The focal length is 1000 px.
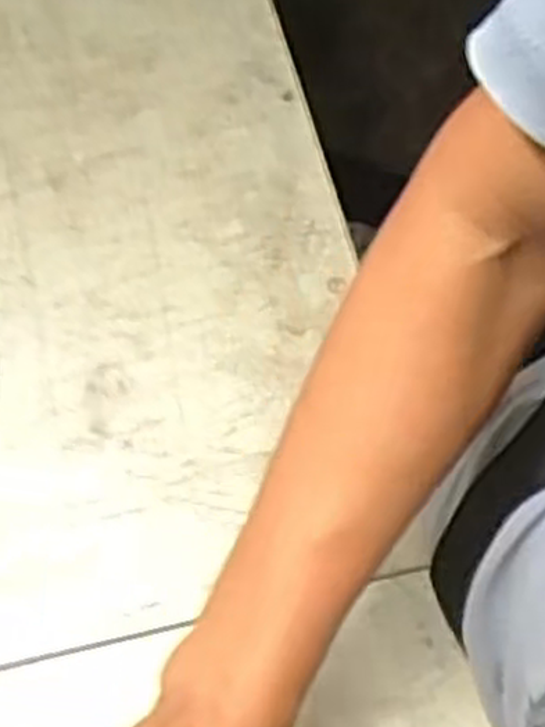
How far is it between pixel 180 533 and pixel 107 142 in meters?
0.236

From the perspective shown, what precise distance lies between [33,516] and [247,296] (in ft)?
0.534

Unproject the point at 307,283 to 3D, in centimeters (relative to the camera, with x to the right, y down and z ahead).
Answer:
(1.9, -4.4, 55.3)

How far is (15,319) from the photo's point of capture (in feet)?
1.768

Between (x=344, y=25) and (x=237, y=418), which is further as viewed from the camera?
(x=344, y=25)

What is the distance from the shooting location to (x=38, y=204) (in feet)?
1.850

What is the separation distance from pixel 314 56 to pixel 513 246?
1.235 metres

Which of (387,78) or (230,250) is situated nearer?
(230,250)

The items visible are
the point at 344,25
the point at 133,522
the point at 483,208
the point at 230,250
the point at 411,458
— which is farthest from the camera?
the point at 344,25

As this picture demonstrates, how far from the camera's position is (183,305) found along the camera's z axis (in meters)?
0.544

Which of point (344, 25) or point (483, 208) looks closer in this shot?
point (483, 208)

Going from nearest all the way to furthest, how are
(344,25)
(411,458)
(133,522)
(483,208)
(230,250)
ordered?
(483,208)
(411,458)
(133,522)
(230,250)
(344,25)

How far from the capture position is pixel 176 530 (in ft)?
1.647

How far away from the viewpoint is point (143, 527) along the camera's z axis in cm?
50.2

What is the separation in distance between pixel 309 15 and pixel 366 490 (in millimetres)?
1251

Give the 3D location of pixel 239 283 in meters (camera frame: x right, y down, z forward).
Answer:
(-0.019, -0.044, 0.548)

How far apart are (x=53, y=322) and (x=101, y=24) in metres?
0.202

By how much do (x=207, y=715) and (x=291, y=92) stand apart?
1.235 feet

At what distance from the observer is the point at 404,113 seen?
1.568 meters

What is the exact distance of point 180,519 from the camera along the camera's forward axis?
0.504 m

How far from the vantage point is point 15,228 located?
558mm

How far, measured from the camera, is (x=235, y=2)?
62.0cm

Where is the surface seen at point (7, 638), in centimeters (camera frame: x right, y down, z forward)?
(-12.7, 13.1, 47.7)
